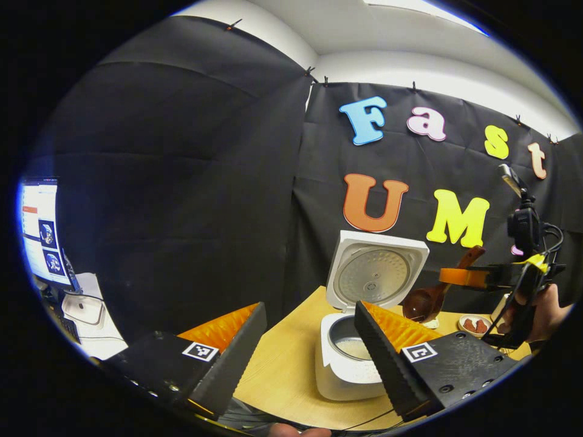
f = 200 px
Farther one, pixel x=404, y=291 or the rice cooker at x=349, y=358?
Pixel x=404, y=291

How far off is pixel x=244, y=186 from whoever took this picture? In cm, please. A rough figure will do. Spell it out.
Seventy-eight centimetres

In the actual world, the rice cooker at x=349, y=358 is how far from pixel x=217, y=135? In cm, please. A rough figure will do. Spell it out.
Eighty-four centimetres

Say the depth of pixel x=344, y=364. In cm, please. A rough figure will do. Spell it out.
Twenty-four centimetres

ok so pixel x=217, y=135 and pixel x=271, y=341, which one is further away from the camera in this shot
Pixel x=217, y=135

